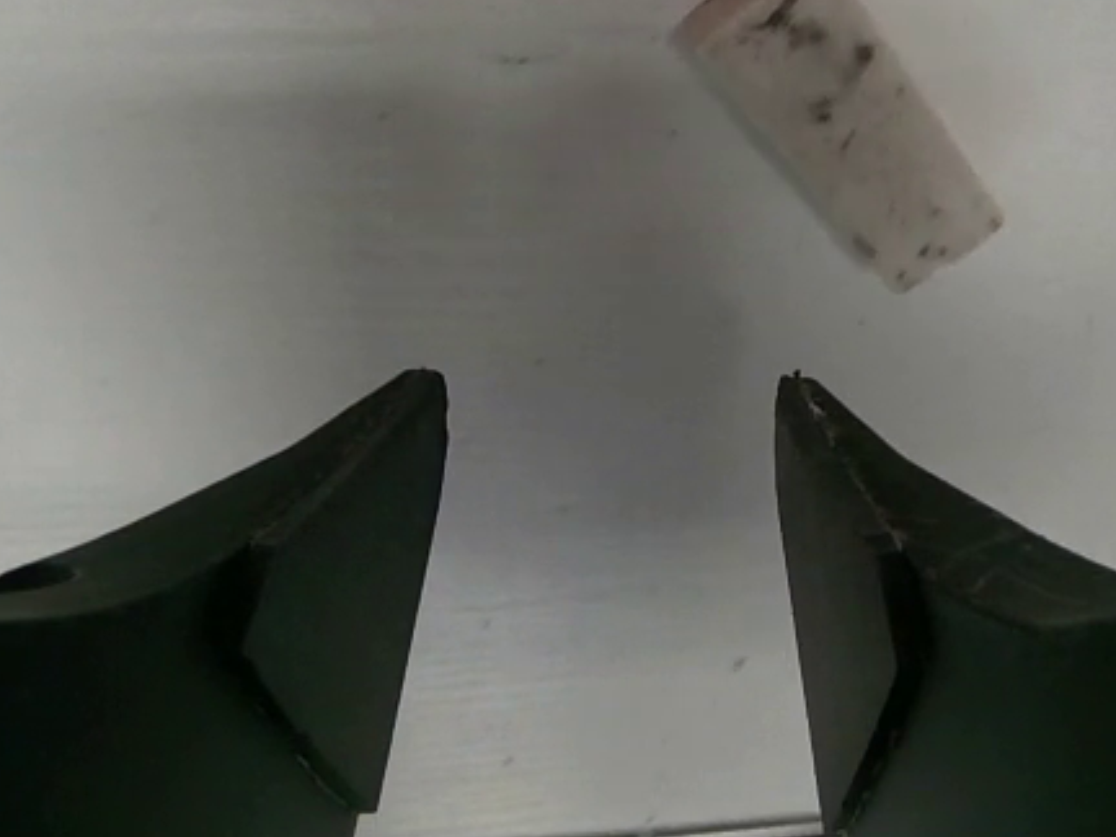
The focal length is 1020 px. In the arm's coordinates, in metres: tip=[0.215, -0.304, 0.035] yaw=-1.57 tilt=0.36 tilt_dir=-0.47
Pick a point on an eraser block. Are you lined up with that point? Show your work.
Eraser block: at (838, 145)
Where the gripper would land: (588, 318)
Gap right in the picture ≈ 0.035 m
Gap up in the picture ≈ 0.034 m
Picture right, in the arm's axes = (cos(yaw), sin(yaw)) = (cos(-1.57), sin(-1.57)) = (0.001, -1.000)
Picture up, in the arm's axes = (-sin(yaw), cos(yaw)) = (1.000, 0.001)
Move = gap right × picture right + gap up × picture up = 0.035 × (0.001, -1.000) + 0.034 × (1.000, 0.001) = (0.034, -0.035) m
Goal = tip + move = (0.215, -0.304) + (0.034, -0.035) = (0.249, -0.339) m
Distance to move = √(0.034² + (-0.035)²) = 0.049 m
Lined up (within 0.02 m)? 0.049 ≥ 0.02, so no
